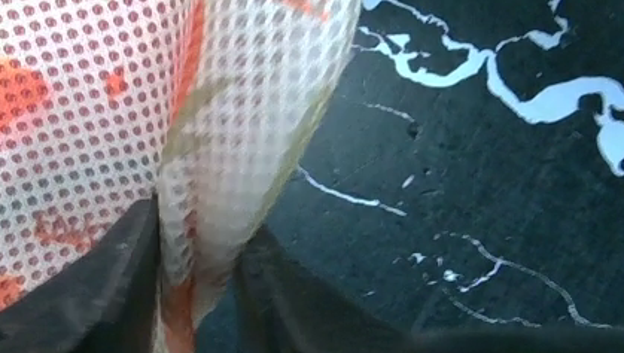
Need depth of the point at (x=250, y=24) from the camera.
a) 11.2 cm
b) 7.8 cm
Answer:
a
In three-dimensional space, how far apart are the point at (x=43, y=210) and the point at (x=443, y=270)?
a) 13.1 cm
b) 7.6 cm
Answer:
a
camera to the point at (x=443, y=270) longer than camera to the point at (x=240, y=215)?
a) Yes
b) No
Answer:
a
